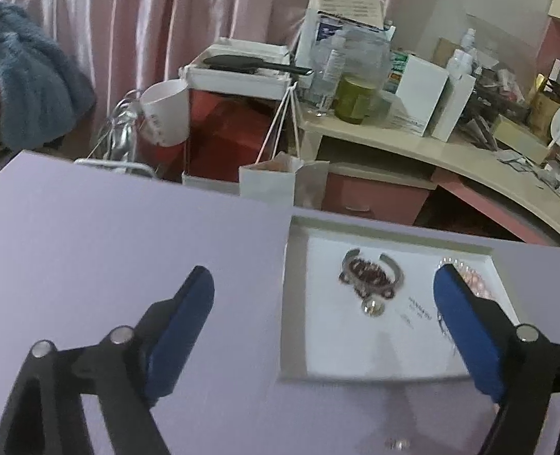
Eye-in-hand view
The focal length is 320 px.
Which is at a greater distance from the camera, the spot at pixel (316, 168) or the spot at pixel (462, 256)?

the spot at pixel (316, 168)

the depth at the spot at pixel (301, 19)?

0.805 metres

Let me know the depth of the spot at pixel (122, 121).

0.695 metres

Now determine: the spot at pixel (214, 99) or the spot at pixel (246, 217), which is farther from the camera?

the spot at pixel (214, 99)

